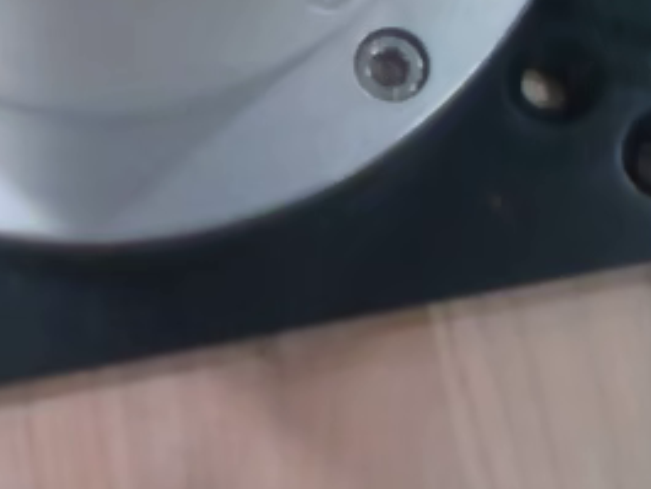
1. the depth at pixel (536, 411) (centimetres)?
18.7
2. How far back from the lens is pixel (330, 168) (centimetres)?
17.3
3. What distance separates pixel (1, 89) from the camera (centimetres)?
16.7
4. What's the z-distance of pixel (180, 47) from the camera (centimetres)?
16.4
